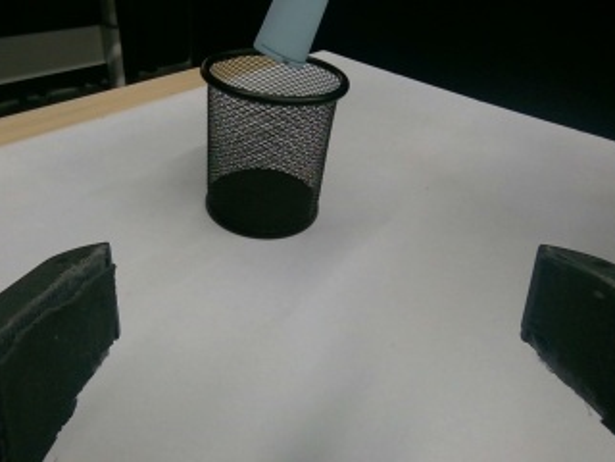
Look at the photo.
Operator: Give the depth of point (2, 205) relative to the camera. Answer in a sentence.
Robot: It's roughly 26.6 cm from the lens.
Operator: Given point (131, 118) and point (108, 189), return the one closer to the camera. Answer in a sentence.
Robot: It's point (108, 189).
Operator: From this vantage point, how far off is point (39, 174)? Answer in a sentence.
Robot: The depth is 29.9 cm.
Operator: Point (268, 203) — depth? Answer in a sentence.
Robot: I'd estimate 26.8 cm.
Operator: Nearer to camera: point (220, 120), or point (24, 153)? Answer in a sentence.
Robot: That's point (220, 120).
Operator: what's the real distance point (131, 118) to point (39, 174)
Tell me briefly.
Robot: Looks like 11.8 cm.
